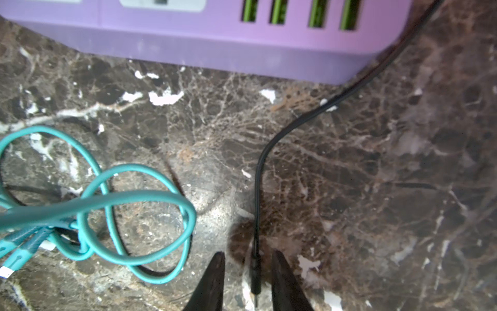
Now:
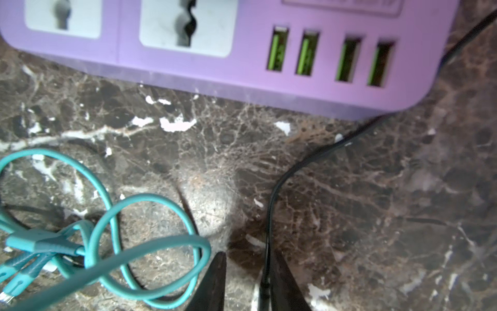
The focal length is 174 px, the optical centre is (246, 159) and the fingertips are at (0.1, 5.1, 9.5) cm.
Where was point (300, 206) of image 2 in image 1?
[287, 175]
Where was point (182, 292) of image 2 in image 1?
[174, 268]
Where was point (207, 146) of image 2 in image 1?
[195, 118]
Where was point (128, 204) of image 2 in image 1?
[116, 172]
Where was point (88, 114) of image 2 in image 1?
[81, 92]
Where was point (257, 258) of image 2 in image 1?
[246, 230]
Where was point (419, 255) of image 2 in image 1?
[410, 222]
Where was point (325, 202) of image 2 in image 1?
[312, 170]
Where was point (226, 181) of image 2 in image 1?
[214, 152]
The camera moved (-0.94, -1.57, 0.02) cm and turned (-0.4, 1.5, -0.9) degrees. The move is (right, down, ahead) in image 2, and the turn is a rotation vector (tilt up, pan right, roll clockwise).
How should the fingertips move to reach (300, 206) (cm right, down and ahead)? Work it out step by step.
Match in image 1: (287, 175)
Lens distortion: small
With the camera's turn undone = (287, 175) rotated by (0.4, -1.5, 0.9) degrees = (282, 174)
Disparity in y = 174 - 206 = -32 px
Pixels from centre = 174 - 159 = 15 px
Depth = (focal length · move down - pixels from centre · move ahead) / disparity = (174 · (-1.57) - 15 · 0.02) / (-32) = (-273.18 - 0.3) / (-32) = -273.48 / (-32) = 8.5 cm
Right of the camera ≈ 2.6 cm
Down from the camera ≈ 2.1 cm
From the fingertips = (right, down, depth) - fingertips = (2.6, 2.1, 8.5) - (0.1, 5.1, 9.5) = (2.5, -3.0, -1.0) cm
Between the fingers? no
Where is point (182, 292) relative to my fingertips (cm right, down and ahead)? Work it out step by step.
Match in image 1: (174, 268)
Lens distortion: small
With the camera's turn undone = (174, 268) rotated by (0.4, -1.5, 0.9) degrees = (167, 266)
Disparity in y = 266 - 292 = -26 px
Pixels from centre = 266 - 159 = 107 px
Depth = (focal length · move down - pixels from centre · move ahead) / disparity = (174 · (-1.57) - 107 · 0.02) / (-26) = (-273.18 - 2.14) / (-26) = -275.32 / (-26) = 10.6 cm
Right of the camera ≈ -3.9 cm
Down from the camera ≈ 7.6 cm
From the fingertips = (right, down, depth) - fingertips = (-3.9, 7.6, 10.6) - (0.1, 5.1, 9.5) = (-4.0, 2.5, 1.1) cm
Between the fingers? no
